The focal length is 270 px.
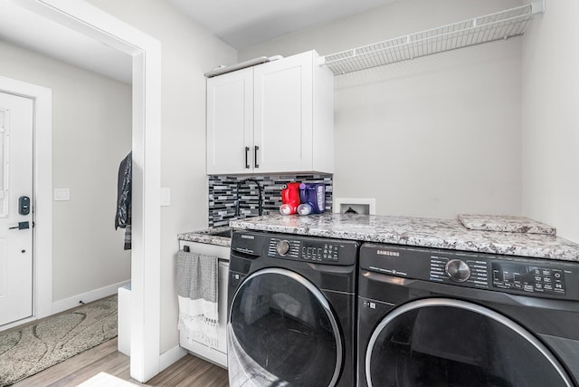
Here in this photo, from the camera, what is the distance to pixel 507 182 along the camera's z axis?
1.59 m

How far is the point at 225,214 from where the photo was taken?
2475 mm

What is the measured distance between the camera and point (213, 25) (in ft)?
7.11

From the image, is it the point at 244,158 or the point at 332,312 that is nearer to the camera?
the point at 332,312

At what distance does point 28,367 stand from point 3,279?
1013mm

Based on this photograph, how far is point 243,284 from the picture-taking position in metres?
1.40

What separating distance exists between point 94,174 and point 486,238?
138 inches

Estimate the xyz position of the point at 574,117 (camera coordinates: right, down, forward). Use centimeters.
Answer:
(99, -26, 96)

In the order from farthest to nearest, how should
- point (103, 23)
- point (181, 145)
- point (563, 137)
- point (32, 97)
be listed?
point (32, 97) > point (181, 145) > point (103, 23) > point (563, 137)

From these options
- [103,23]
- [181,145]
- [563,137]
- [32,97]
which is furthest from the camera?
[32,97]

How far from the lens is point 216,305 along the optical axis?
1725mm

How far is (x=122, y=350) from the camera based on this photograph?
2029 mm

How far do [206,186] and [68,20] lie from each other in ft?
4.20

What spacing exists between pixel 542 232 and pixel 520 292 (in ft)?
1.49

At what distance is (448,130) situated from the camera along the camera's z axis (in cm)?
174

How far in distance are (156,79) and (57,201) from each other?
73.4 inches

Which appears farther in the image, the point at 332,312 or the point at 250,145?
the point at 250,145

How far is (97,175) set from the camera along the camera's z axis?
3.03 meters

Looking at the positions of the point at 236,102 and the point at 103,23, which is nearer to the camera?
the point at 103,23

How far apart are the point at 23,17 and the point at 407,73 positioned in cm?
279

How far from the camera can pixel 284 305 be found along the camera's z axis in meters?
1.26

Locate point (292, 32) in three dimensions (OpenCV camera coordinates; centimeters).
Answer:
(3, -133, 226)

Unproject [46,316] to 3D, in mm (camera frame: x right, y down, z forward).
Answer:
(-2299, 1164, 2600)
